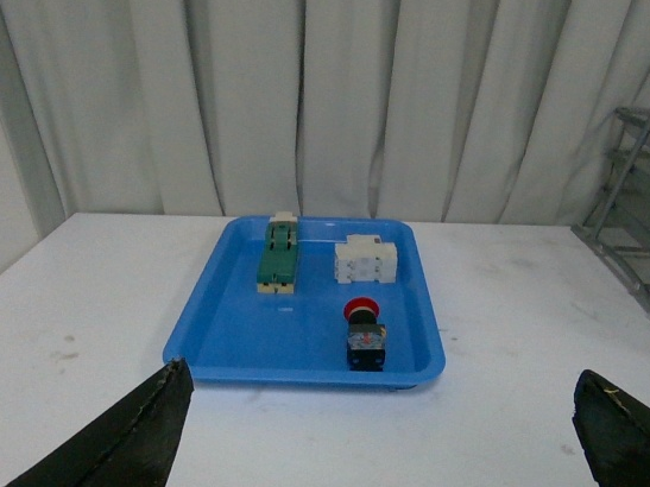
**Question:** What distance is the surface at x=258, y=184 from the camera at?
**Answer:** roughly 73 cm

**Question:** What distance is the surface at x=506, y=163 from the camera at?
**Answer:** roughly 69 cm

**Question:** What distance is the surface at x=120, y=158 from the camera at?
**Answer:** roughly 72 cm

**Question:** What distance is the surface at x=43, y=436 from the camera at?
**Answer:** roughly 40 cm

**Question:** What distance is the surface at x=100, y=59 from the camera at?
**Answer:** roughly 64 cm

